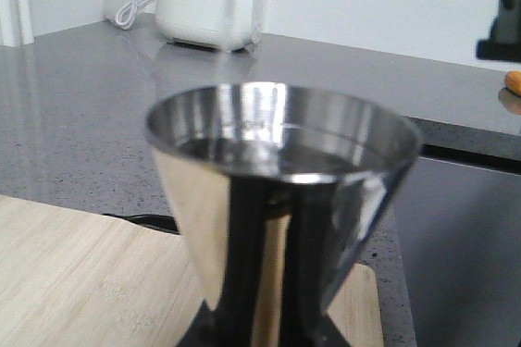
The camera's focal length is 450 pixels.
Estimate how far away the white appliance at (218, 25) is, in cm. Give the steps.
Actual size ≈ 21.6 cm
Edges: (157, 25), (261, 25)
Size in pixels = 261 - 157 = 104 px
Depth = focal length · actual size / size in pixels = 450 · 21.6 / 104 = 93.5 cm
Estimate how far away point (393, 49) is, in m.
1.213
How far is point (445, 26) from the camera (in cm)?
116.7
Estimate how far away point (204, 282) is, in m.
0.082
